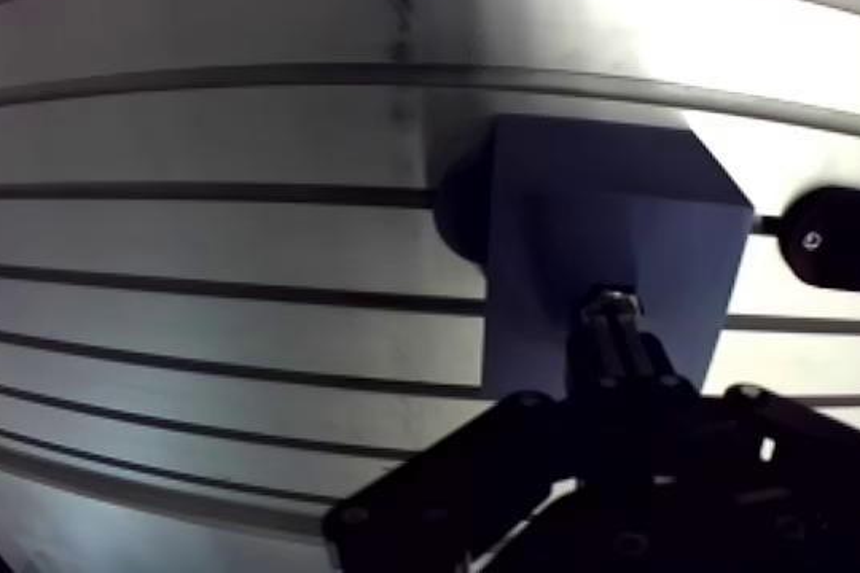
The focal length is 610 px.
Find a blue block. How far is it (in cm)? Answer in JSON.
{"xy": [621, 212], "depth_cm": 16.2}
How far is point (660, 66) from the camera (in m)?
0.206
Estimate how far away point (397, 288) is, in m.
0.260
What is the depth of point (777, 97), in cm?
21.0
